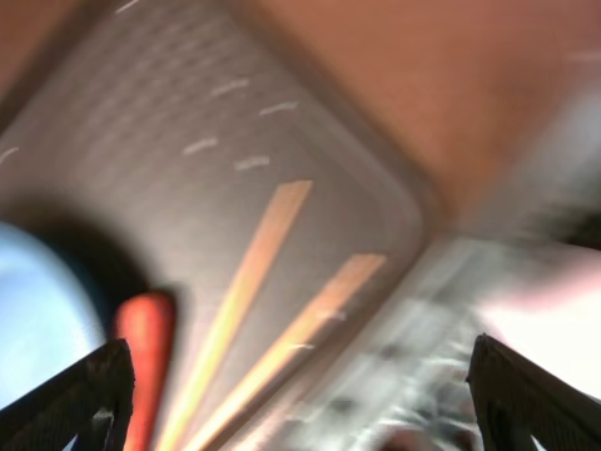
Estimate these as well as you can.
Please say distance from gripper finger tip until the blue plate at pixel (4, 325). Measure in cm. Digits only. 31.9
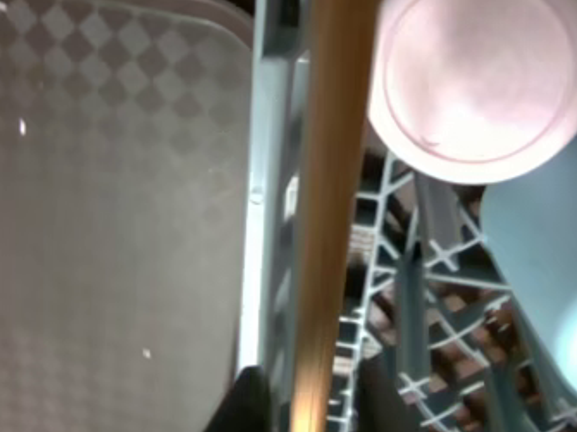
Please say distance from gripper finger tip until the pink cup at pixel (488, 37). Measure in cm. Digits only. 9.1
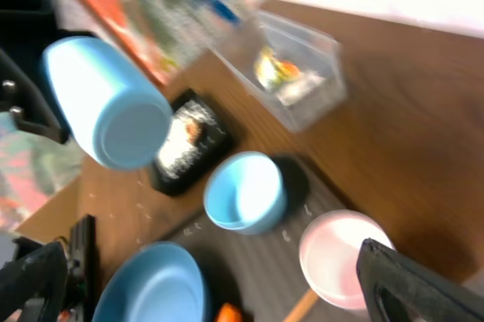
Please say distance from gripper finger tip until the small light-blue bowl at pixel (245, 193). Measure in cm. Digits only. 37.3
